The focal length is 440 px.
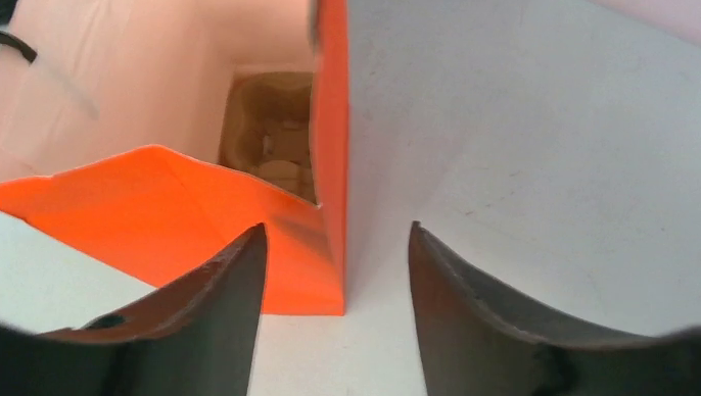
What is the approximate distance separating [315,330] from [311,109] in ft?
0.650

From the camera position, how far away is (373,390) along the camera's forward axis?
35.0 centimetres

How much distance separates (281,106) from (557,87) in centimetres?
28.5

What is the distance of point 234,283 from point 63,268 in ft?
1.190

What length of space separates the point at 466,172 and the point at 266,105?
0.200 meters

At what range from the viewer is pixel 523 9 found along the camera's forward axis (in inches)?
19.50

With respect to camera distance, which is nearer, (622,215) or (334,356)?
(334,356)

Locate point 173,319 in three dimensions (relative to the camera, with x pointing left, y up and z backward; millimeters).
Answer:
(30, -21, -75)

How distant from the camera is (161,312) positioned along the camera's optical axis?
78 mm

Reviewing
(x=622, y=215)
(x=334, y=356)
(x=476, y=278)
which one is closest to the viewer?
(x=476, y=278)

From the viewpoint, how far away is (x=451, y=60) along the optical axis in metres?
0.468

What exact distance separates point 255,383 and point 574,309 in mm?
270

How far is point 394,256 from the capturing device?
1.279 feet

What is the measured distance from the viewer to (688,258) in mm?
392

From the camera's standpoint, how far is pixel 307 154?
1.331ft

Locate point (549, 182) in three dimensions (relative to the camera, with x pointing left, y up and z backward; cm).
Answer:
(-18.7, 1.5, -41.7)

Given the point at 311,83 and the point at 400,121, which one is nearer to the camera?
the point at 311,83

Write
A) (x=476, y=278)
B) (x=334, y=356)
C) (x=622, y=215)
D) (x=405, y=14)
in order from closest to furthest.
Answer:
(x=476, y=278), (x=334, y=356), (x=622, y=215), (x=405, y=14)

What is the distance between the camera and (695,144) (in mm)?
434

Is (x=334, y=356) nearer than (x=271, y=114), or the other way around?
(x=334, y=356)

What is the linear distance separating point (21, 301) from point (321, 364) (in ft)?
0.868

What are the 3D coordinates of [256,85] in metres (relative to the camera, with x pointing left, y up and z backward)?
(0.087, 0.105, -0.404)

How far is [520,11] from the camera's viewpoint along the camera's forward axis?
0.494 meters
